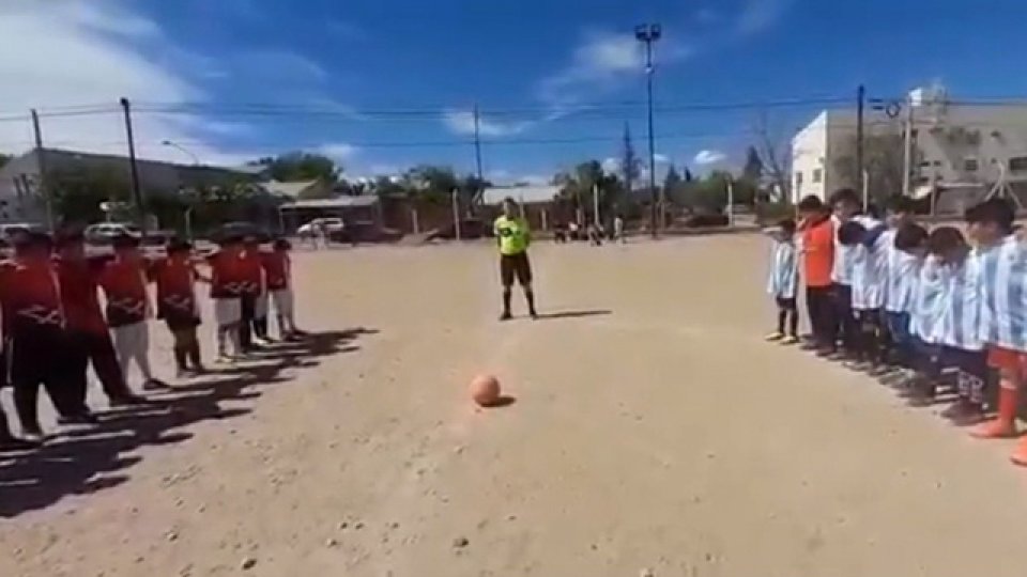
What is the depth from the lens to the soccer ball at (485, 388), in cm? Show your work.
Edge pixels: (485, 374), (485, 407)
True span across the view: about 25.1 cm
Span in pixels = 407 - 374 = 33 px
Focal length: about 770 px
Depth = focal length * true span / span in pixels = 770 * 25.1 / 33 = 585.7 cm
